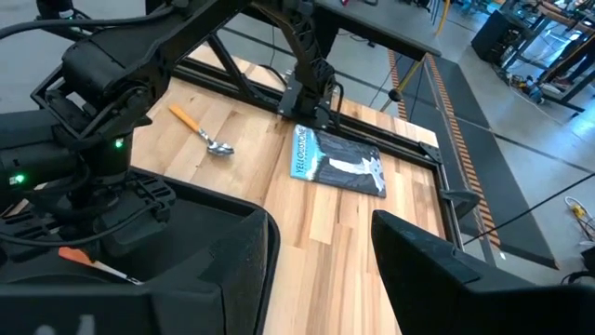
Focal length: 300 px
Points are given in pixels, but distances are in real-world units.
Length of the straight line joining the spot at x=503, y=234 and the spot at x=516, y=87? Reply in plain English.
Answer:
Just about 295 cm.
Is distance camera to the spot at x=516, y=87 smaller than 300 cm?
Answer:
No
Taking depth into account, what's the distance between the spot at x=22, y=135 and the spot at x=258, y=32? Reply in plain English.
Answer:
Roughly 285 cm.
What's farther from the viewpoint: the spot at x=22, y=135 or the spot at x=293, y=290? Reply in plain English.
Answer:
The spot at x=293, y=290 is more distant.
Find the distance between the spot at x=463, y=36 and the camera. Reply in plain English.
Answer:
The spot at x=463, y=36 sits about 485 cm away.
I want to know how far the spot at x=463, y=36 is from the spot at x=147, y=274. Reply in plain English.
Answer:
I'd say 581 cm.
